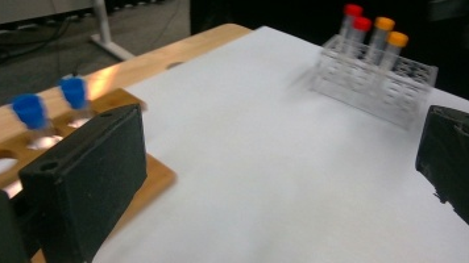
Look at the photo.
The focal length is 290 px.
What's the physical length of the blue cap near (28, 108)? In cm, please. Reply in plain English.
The physical length of the blue cap near (28, 108) comes to roughly 2.4 cm.
